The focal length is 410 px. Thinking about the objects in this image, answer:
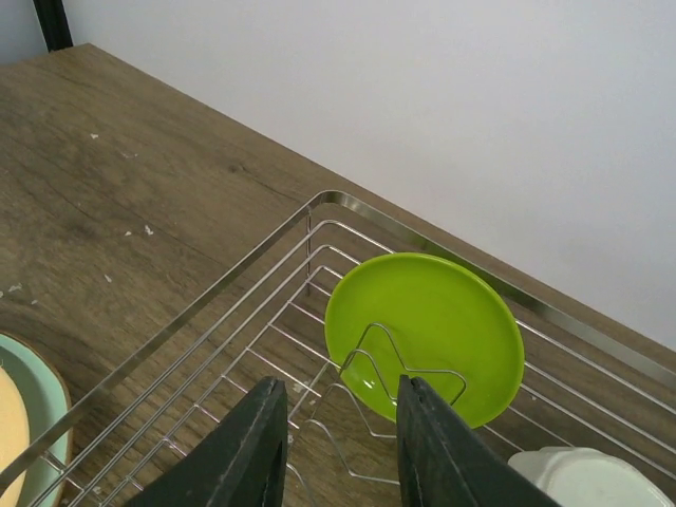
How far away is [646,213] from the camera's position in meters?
0.404

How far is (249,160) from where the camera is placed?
552 mm

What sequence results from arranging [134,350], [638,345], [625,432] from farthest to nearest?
[638,345], [625,432], [134,350]

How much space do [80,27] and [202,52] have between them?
0.874ft

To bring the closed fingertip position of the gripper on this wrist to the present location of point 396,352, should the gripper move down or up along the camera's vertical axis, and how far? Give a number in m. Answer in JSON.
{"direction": "down", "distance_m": 0.043}

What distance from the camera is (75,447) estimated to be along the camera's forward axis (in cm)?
29.0

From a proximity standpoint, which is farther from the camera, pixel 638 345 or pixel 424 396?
pixel 638 345

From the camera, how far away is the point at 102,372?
12.95 inches

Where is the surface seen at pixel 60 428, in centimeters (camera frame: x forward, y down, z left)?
(20.0, 8.6, 13.5)

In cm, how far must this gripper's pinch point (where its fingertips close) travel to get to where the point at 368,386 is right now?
24.9

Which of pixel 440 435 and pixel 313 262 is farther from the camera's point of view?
pixel 313 262

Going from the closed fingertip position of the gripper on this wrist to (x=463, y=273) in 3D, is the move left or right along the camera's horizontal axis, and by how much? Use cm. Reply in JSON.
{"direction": "right", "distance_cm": 8.6}

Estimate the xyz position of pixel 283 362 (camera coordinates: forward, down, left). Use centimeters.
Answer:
(36.7, 9.7, 4.7)

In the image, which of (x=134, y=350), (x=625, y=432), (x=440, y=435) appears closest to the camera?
(x=440, y=435)

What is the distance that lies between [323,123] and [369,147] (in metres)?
0.069

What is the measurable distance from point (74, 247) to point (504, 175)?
45.4cm

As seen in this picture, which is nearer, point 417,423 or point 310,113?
point 417,423

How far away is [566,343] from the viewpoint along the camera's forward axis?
0.448 m

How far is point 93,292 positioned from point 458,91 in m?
0.408

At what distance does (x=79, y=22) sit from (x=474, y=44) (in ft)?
2.068

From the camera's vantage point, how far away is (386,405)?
0.329 m

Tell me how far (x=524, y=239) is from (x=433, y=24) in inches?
10.19

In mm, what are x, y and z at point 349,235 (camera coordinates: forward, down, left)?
(493, -22, -16)

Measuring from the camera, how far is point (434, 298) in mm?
303

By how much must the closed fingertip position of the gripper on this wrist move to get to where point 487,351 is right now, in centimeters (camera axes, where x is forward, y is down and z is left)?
(20.1, 3.6, -10.8)

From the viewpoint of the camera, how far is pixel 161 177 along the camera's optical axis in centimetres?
49.3

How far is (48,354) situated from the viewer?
0.329 metres
